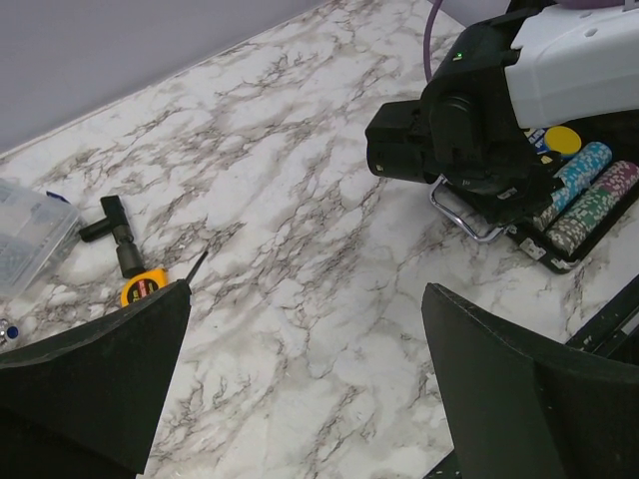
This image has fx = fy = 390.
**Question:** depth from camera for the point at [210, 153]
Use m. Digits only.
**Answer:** 0.602

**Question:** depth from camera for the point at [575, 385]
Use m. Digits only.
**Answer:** 0.061

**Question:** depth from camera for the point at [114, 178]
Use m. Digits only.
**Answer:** 0.584

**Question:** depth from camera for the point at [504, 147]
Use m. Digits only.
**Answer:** 0.293

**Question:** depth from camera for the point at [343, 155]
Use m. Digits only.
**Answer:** 0.598

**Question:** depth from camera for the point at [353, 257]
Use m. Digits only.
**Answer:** 0.522

